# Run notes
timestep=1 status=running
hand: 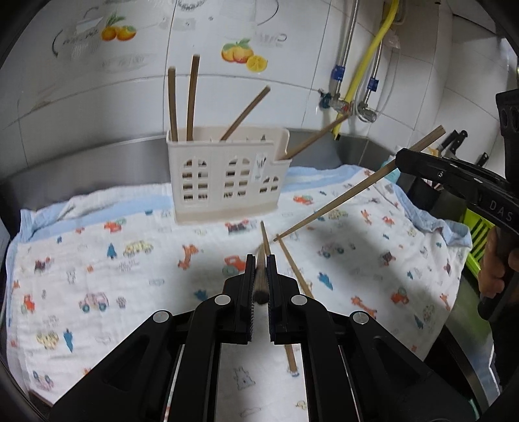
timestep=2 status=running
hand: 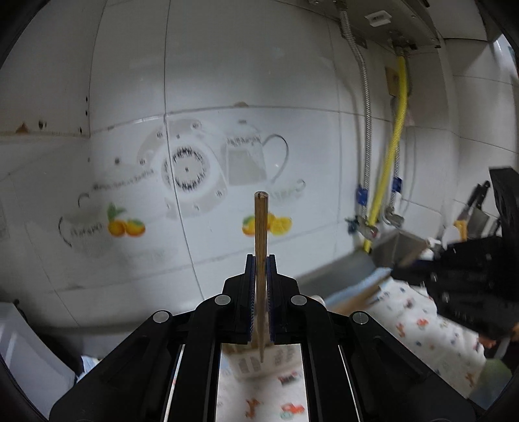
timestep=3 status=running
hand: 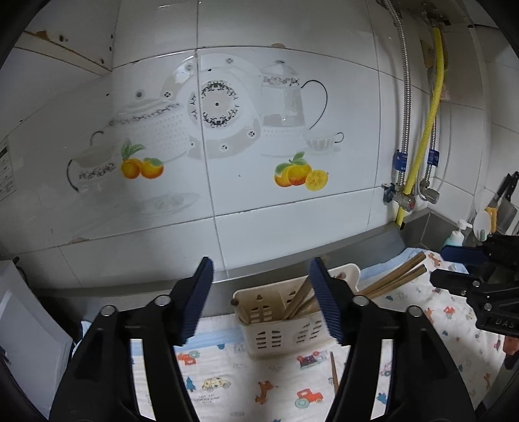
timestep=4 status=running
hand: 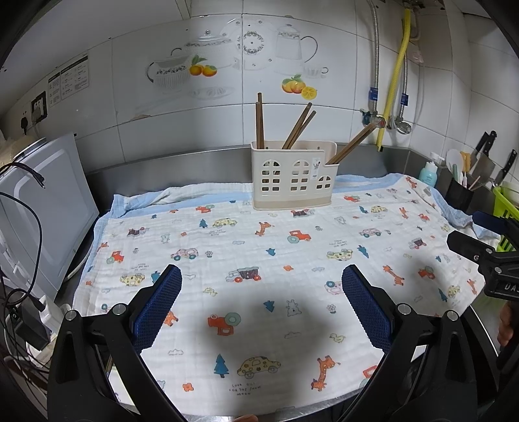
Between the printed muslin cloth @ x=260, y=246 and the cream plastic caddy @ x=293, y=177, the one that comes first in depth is the printed muslin cloth.
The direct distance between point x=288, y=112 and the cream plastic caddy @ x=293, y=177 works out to 19.6 centimetres.
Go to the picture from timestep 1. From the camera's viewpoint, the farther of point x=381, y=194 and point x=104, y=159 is point x=381, y=194.
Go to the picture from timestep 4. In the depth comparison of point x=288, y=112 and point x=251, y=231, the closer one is point x=251, y=231.
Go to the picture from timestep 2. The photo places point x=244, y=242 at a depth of 35.6 centimetres.
